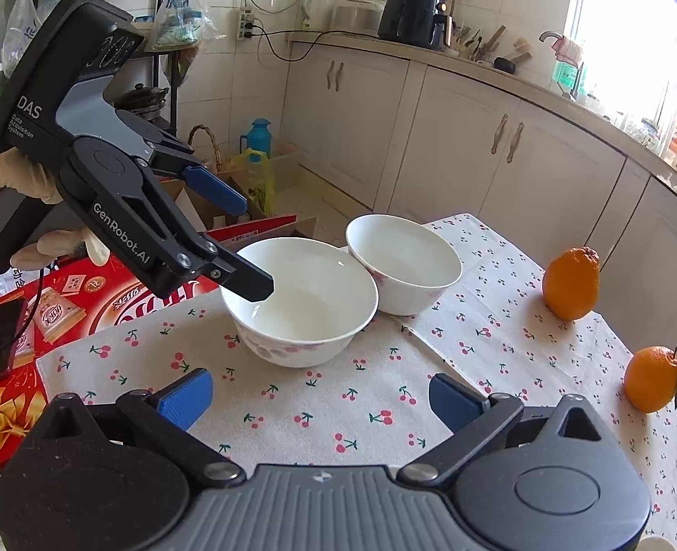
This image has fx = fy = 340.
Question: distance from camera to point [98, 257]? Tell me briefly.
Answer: 158 millimeters, roughly.

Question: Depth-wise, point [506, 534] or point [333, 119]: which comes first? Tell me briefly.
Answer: That would be point [506, 534].

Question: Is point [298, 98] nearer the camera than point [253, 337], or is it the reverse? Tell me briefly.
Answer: The closer one is point [253, 337].

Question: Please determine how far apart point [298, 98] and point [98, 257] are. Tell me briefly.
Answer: ~1698 millimeters

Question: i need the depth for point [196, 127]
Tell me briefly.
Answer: Around 1334 millimeters.

